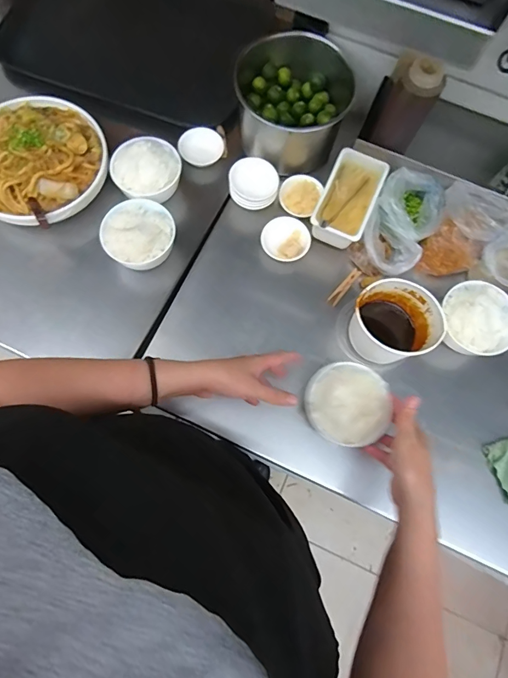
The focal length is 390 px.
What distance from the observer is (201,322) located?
1.905ft

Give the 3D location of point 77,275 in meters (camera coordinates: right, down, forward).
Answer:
(-0.276, -0.100, 0.610)

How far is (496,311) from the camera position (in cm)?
54.0

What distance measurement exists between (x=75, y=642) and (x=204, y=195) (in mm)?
629

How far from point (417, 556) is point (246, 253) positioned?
0.444 m

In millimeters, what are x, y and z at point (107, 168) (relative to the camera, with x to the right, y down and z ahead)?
(-227, -264, 606)

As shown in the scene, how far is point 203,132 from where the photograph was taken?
2.162 ft

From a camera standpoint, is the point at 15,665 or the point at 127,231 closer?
the point at 15,665

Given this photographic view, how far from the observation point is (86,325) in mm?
595

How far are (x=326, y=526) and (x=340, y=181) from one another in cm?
110.8

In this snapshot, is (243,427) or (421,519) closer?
(421,519)

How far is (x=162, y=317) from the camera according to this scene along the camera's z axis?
577 millimetres

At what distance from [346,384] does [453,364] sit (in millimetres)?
222

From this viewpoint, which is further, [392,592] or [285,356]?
[285,356]

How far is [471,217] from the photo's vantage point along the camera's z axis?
534 mm

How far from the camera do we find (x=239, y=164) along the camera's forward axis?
59.5 cm

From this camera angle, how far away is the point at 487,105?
0.592m

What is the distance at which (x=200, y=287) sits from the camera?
0.590 meters

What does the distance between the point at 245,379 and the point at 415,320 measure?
27.8 cm

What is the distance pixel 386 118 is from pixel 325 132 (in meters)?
0.083

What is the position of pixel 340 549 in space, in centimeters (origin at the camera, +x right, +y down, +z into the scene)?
(27.5, 67.7, 127.7)

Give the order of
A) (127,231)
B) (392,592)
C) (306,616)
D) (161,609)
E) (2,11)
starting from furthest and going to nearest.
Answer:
(2,11) → (127,231) → (392,592) → (306,616) → (161,609)

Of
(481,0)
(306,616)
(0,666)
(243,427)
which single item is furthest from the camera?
(243,427)
